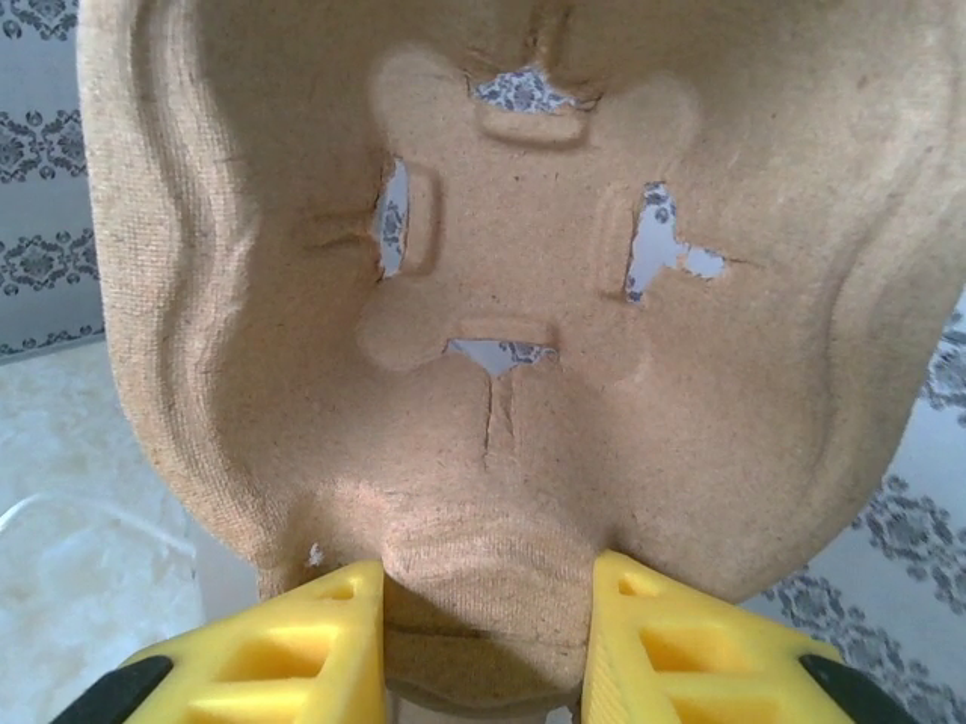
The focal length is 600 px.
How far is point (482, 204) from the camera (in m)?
0.096
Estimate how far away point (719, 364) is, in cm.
8.8
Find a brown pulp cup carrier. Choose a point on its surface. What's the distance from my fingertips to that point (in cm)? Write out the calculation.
Where the fingertips would meet: at (487, 592), depth ≈ 9.3 cm
Brown pulp cup carrier: at (498, 272), depth ≈ 10.0 cm
Forward = object depth - fingertip depth = 10.0 - 9.3 = 0.7 cm
Right of the fingertips ≈ 0.2 cm
Down from the fingertips ≈ -5.2 cm
Straight-line distance = sqrt(forward^2 + right^2 + down^2) = sqrt(0.7^2 + 0.2^2 + (-5.2)^2) = 5.3 cm
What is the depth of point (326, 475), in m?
0.088
